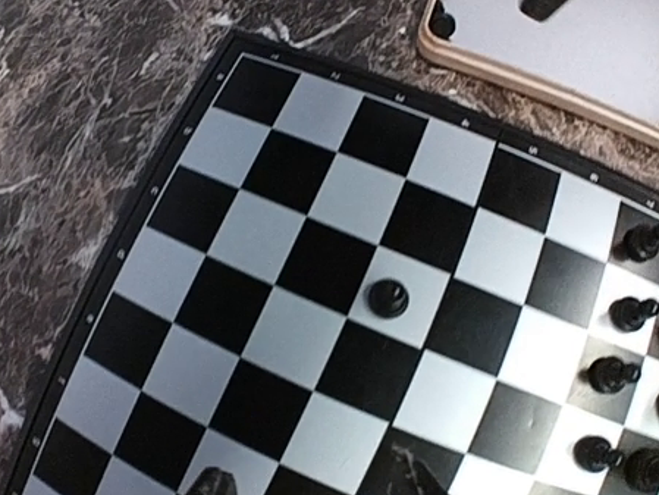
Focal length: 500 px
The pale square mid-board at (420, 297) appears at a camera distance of 197 mm.
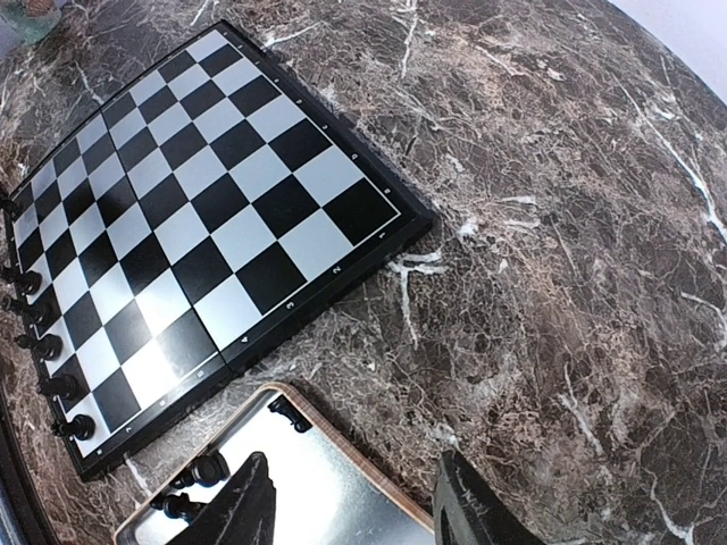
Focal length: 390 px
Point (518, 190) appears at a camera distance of 232 mm.
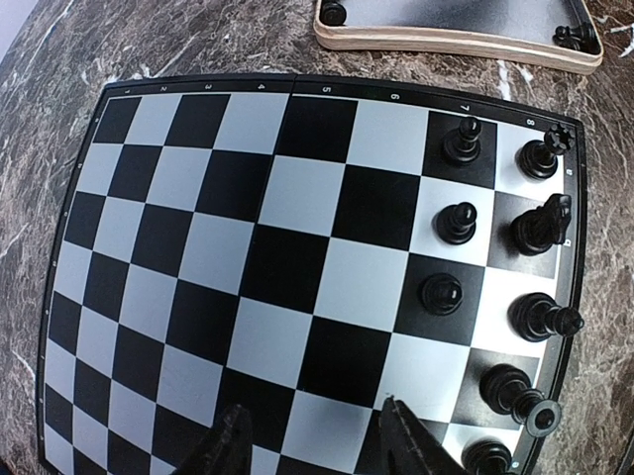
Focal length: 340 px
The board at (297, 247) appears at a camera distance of 137 mm.
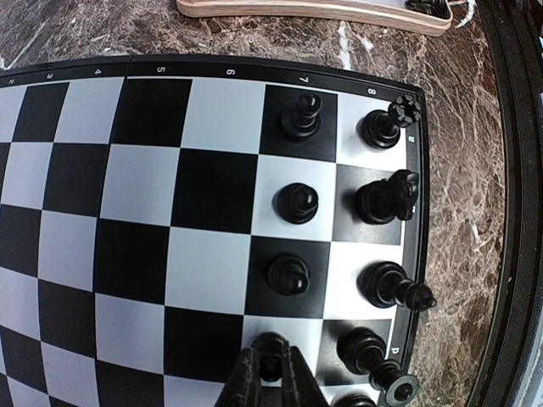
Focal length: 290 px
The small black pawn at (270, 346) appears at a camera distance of 99 mm.
